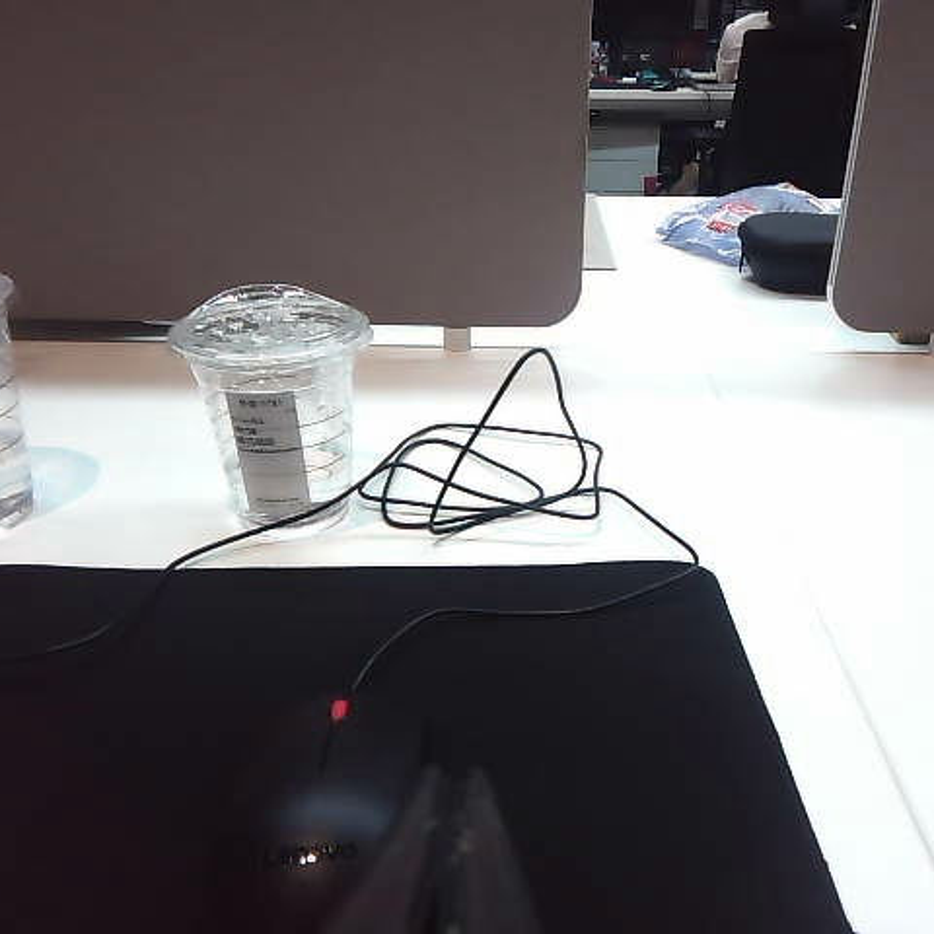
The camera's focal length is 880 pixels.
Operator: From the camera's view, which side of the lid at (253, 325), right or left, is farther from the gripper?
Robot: left
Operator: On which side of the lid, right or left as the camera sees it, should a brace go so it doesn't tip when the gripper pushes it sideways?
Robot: left
